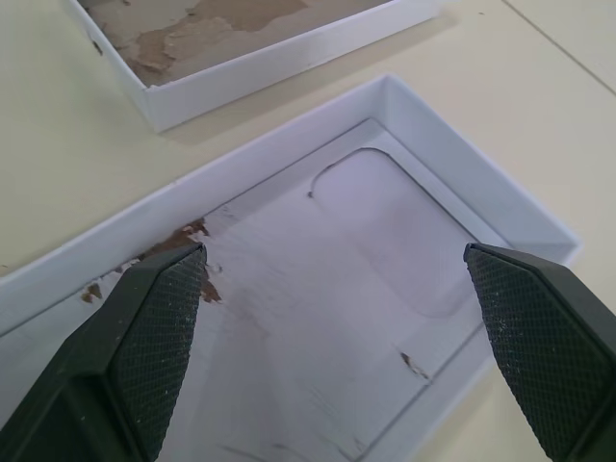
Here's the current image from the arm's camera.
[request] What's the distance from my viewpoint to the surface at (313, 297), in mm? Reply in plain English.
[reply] The surface at (313, 297) has a depth from the camera of 138 mm.
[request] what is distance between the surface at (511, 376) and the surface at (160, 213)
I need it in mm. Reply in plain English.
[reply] The surface at (160, 213) lies at a distance from the surface at (511, 376) of about 110 mm.
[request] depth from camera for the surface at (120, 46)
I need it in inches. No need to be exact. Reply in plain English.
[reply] The surface at (120, 46) has a depth from the camera of 7 in.
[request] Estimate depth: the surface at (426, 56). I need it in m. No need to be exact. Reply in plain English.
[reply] Along the camera's viewing axis, the surface at (426, 56) is 0.22 m out.
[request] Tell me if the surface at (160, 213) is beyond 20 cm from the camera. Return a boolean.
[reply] False
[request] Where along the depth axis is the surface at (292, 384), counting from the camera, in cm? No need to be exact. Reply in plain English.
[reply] In camera coordinates, the surface at (292, 384) has a depth of 12 cm.
